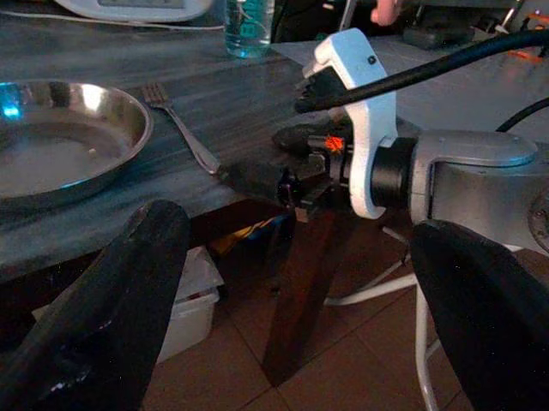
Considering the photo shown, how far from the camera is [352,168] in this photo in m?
0.220

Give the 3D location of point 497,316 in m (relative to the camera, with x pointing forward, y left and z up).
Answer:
(0.066, -0.042, -0.022)

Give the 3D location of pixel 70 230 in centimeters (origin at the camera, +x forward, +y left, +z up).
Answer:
(21.8, 13.0, -1.7)

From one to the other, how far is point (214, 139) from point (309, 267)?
303 mm

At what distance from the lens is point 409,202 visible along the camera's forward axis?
20.6 centimetres

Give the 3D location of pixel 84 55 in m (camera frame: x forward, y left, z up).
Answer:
(0.444, 0.247, 0.191)

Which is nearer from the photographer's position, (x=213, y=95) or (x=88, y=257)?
(x=88, y=257)

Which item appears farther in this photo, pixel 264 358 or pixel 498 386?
pixel 264 358

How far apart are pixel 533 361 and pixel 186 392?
2.928 feet

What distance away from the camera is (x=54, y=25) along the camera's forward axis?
20.02 inches

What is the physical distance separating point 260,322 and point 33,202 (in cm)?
82.5

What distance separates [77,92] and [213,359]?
74.8cm

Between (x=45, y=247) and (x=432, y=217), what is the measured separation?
0.230 m

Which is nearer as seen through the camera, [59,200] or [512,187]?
[512,187]

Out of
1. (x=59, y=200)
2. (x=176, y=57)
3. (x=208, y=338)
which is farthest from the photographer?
(x=208, y=338)

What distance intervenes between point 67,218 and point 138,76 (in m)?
0.252

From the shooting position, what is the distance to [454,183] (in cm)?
18.7

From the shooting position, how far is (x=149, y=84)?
1.302ft

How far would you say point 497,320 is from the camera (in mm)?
66

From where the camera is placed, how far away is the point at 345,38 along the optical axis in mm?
202

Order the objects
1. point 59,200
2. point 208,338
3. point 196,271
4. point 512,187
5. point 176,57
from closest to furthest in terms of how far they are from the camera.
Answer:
point 512,187 < point 59,200 < point 176,57 < point 196,271 < point 208,338

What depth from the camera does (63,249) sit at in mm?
209

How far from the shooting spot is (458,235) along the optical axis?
85 mm
